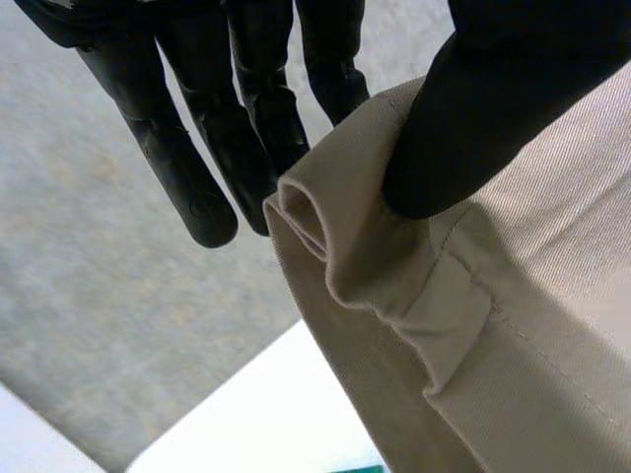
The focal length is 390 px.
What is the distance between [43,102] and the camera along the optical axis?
559 millimetres

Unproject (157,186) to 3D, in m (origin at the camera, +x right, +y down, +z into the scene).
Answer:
(-0.257, -0.086, 0.623)

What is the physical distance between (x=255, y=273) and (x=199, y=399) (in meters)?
0.249

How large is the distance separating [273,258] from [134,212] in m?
0.243

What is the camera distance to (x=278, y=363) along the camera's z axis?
0.660 metres

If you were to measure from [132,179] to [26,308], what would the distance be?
255 mm

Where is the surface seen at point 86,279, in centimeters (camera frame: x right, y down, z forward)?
(-36.5, 6.3, 61.0)

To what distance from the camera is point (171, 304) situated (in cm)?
65.7

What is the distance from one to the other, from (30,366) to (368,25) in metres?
0.812

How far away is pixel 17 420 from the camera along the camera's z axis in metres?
0.610

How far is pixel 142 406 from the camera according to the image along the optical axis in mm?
666

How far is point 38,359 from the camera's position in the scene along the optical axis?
60.6 centimetres

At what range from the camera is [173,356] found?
2.200 feet

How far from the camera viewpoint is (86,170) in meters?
0.589

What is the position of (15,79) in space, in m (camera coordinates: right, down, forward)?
(-0.427, -0.228, 0.544)

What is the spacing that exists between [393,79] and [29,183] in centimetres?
63.8

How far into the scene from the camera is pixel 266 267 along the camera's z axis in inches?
27.68

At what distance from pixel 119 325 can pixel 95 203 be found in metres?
0.203
